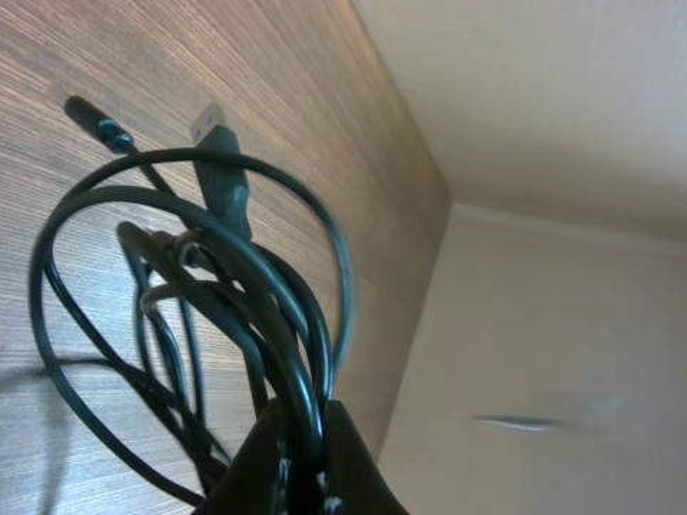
<question>Does the camera see the spot at pixel [390, 281] from a shorter distance than the spot at pixel [357, 206]? Answer yes or no.</question>
<answer>No</answer>
<question>Is the gap between the camera and the spot at pixel [359, 213] smaller than 16 inches? Answer yes or no.</question>
<answer>No</answer>
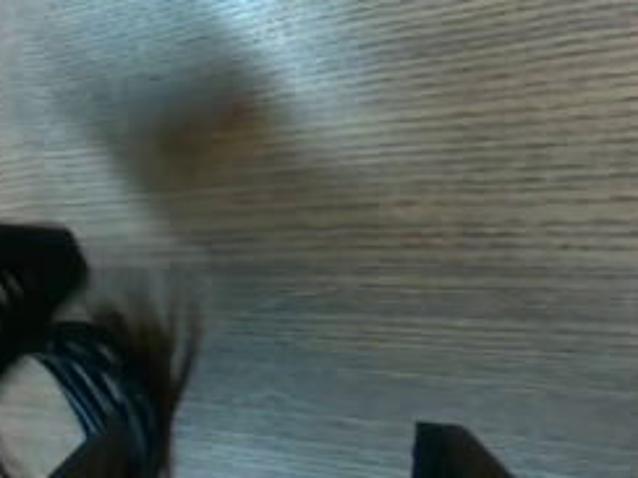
<question>Does the camera see the spot at pixel [192, 356] from a shorter distance than the spot at pixel [487, 280]? Answer yes or no.</question>
<answer>No</answer>
<question>Is the gap between the camera and the spot at pixel [6, 186] smaller than 20 inches? Answer yes or no.</question>
<answer>Yes</answer>
